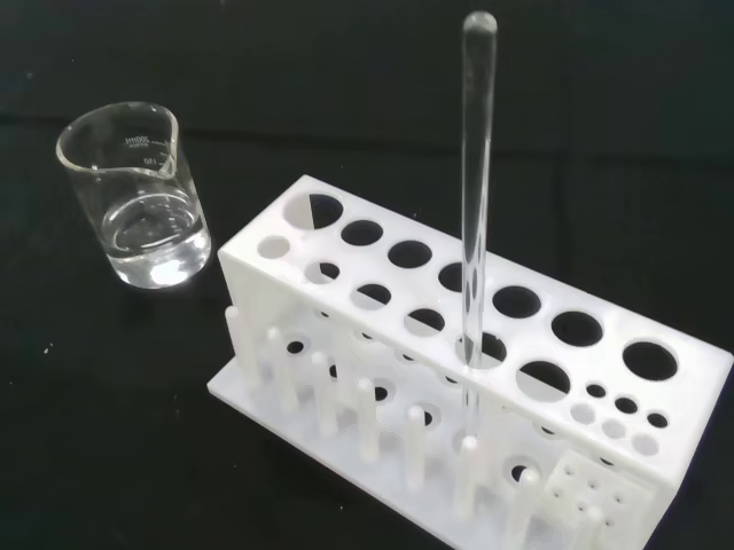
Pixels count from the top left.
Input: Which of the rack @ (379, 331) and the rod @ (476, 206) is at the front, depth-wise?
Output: the rod
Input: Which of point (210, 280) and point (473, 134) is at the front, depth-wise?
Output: point (473, 134)
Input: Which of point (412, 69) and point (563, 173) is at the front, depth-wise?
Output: point (563, 173)
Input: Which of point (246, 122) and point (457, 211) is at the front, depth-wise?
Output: point (457, 211)
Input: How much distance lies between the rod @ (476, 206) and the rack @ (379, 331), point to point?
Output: 10.8 centimeters
